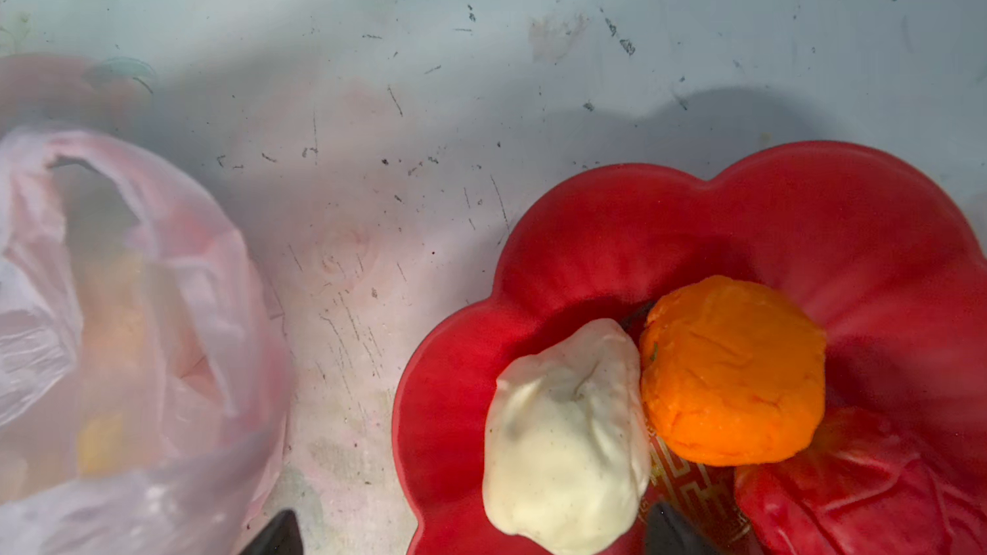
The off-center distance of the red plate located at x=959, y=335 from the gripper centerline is 18 cm to the right.
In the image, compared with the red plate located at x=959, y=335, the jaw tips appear lower.
